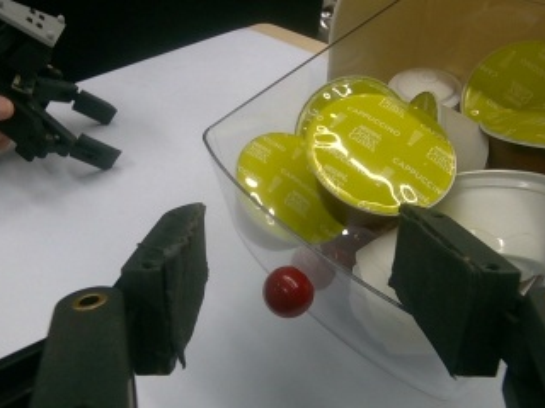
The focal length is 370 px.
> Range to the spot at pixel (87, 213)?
0.306 metres.
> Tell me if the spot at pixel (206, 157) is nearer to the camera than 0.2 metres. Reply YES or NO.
NO.
